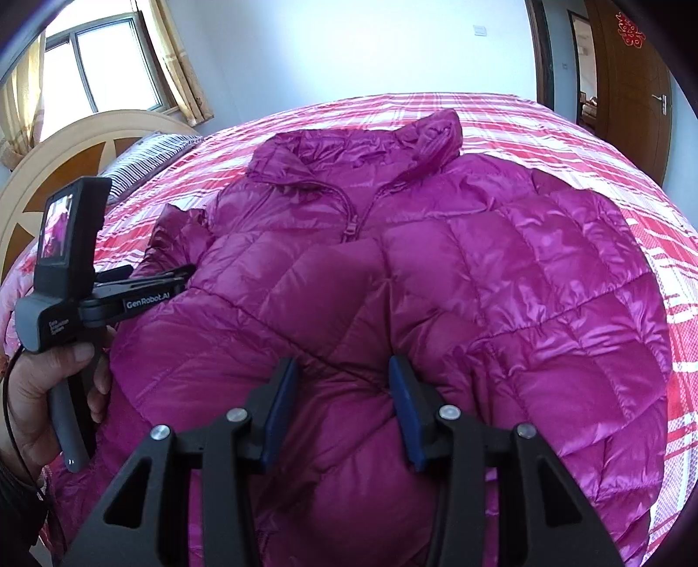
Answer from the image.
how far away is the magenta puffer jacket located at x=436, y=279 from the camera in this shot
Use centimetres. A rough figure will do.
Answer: 13 cm
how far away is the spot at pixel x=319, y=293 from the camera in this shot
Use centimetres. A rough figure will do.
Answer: 13 cm
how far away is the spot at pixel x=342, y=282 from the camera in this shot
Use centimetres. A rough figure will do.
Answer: 13 cm
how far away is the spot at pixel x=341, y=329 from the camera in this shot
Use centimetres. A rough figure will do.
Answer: 12 cm
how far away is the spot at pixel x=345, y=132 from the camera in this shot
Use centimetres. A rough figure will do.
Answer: 28 cm
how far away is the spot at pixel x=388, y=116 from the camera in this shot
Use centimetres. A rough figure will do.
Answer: 49 cm
